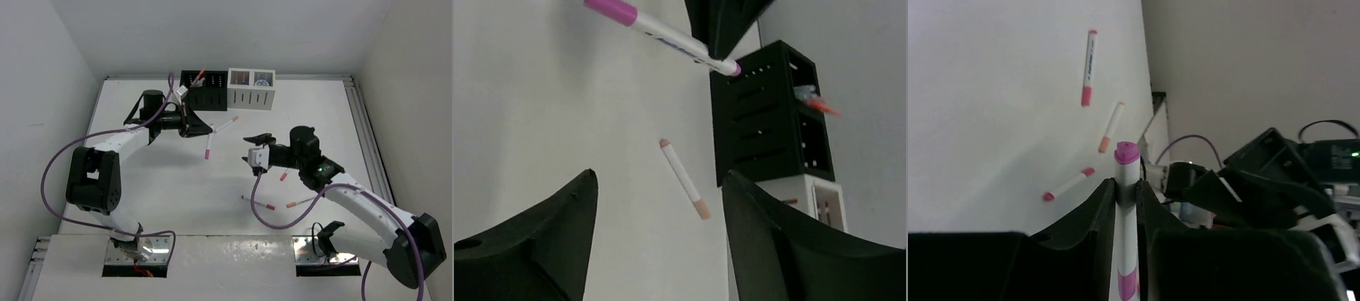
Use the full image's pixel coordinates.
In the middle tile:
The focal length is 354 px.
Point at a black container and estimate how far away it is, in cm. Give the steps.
Position in the image: (772, 113)
Edge pixels: (767, 46), (775, 179)
Apparent size = sqrt((775 - 767)^2 + (179 - 46)^2) = 133 px
Actual size: about 18.9 cm
Depth = focal length * actual size / apparent size = 354 * 18.9 / 133 = 50.3 cm
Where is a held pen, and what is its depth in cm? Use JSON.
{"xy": [655, 31], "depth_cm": 22.4}
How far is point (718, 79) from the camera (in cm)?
55.6
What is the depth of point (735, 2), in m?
0.24
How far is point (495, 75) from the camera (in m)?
0.33
